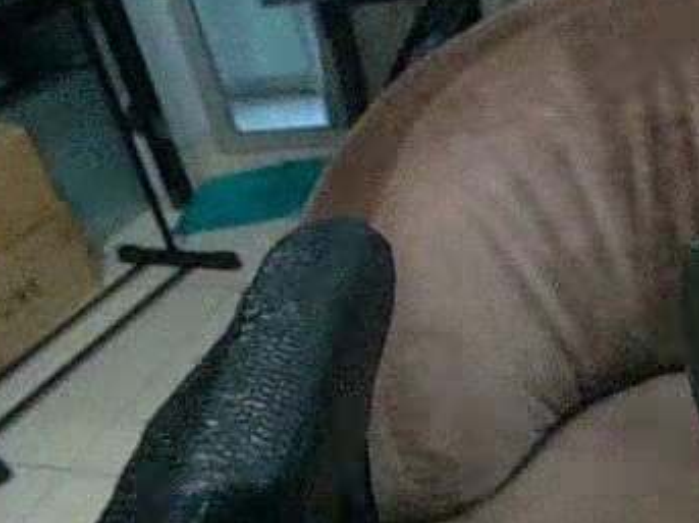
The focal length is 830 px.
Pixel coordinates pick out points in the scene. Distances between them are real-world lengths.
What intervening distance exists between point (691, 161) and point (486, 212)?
0.639 ft

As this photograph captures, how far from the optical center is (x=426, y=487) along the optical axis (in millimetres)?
659

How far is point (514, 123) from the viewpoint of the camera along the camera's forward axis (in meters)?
0.702

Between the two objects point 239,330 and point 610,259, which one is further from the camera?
point 610,259

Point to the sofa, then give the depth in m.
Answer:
(565, 245), 0.706 m

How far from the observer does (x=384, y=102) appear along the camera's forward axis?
0.734 metres

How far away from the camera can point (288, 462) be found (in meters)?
0.063

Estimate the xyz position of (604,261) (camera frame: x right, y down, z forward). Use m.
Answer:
(0.228, 0.001, 0.718)

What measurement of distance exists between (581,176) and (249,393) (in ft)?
2.228

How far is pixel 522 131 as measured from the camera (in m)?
0.701

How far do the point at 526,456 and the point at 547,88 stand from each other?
1.065 ft

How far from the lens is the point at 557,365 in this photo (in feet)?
2.370

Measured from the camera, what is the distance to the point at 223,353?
73 mm

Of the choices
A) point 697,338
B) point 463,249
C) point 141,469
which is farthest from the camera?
point 463,249

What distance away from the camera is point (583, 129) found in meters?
0.708

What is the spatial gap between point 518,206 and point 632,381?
0.217m

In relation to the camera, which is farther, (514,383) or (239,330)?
(514,383)

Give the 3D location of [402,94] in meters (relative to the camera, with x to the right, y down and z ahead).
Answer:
(0.049, -0.148, 0.730)
